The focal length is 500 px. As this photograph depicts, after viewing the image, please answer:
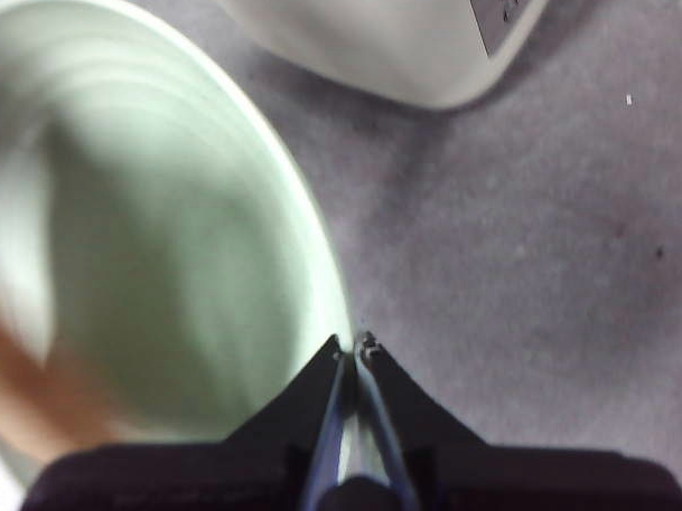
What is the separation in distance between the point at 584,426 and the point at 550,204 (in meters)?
0.134

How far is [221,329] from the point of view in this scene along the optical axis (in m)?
0.174

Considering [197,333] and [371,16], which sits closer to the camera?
[197,333]

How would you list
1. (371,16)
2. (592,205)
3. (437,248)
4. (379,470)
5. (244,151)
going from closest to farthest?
(379,470)
(244,151)
(371,16)
(592,205)
(437,248)

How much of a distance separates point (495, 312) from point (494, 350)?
0.024 metres

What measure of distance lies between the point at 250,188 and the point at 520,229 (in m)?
0.220

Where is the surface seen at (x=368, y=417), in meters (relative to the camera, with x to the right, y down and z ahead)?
(0.006, 0.033, 0.101)

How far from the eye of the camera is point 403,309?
344 mm

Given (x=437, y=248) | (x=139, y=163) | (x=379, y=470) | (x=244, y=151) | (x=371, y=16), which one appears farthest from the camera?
(x=437, y=248)

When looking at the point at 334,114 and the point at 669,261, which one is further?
the point at 334,114

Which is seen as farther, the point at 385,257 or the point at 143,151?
the point at 385,257

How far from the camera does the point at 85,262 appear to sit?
7.51 inches

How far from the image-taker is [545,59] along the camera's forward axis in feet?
1.142

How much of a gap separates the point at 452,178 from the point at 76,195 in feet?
0.797

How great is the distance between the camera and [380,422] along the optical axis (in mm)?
91

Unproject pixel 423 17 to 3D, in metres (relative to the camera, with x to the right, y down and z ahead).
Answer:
(0.043, -0.125, 0.263)

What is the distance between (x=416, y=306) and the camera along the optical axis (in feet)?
1.117

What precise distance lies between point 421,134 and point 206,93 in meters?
0.247

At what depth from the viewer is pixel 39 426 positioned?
0.611ft

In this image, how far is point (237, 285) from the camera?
169 millimetres

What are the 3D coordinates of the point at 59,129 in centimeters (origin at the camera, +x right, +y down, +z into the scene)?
(-9.8, -4.4, 17.8)

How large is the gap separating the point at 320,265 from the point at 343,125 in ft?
0.927

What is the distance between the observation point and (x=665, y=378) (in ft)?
0.892
